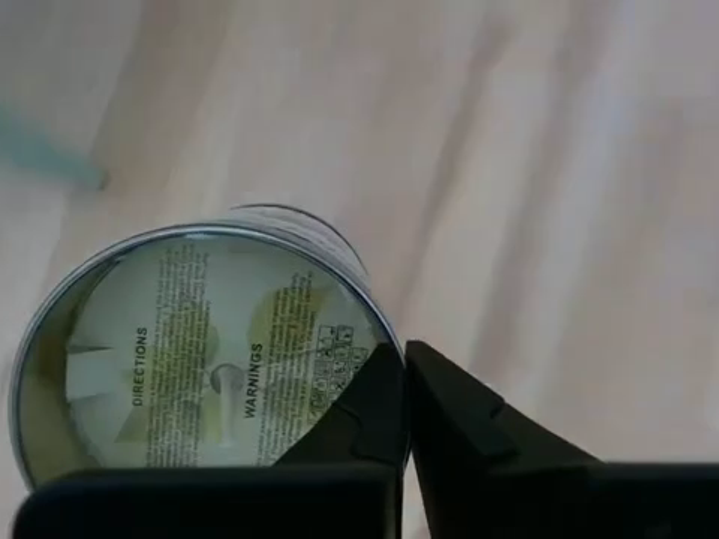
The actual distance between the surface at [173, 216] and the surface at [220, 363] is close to 16 cm.
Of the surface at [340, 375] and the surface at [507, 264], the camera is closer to the surface at [340, 375].
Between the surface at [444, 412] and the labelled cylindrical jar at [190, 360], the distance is 7 cm.
